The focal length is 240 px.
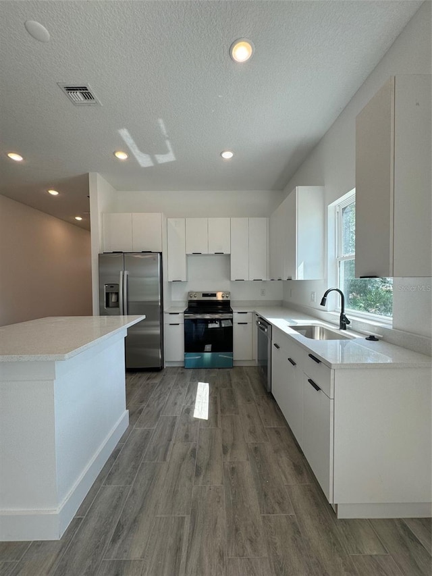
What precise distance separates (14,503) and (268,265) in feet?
11.8

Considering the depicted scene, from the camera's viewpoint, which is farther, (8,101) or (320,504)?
(8,101)

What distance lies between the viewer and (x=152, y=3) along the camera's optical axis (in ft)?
4.36

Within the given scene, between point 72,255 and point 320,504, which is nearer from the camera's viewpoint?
point 320,504

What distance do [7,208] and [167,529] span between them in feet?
18.0

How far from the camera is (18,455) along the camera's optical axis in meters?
1.24

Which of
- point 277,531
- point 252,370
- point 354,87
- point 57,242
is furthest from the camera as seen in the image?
point 57,242

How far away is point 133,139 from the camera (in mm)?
2605

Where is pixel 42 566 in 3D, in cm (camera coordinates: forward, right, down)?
(111, -81, 130)

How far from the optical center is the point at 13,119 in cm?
227

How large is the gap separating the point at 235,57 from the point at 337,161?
4.26 ft

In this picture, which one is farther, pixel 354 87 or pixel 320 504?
pixel 354 87

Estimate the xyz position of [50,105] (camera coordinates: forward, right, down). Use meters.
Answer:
(2.09, -1.45, -1.60)

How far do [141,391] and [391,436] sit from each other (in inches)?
100

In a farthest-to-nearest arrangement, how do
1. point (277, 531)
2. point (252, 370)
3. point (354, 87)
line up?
point (252, 370), point (354, 87), point (277, 531)

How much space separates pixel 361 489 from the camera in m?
1.30

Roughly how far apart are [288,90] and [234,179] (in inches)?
71.9

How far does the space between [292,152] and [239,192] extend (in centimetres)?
140

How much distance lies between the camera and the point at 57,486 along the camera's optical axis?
125 centimetres

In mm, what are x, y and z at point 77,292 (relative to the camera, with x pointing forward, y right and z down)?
(6891, -4007, 137)

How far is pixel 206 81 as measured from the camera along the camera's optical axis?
6.02 ft

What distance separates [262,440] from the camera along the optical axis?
6.52 ft

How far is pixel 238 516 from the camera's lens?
133cm
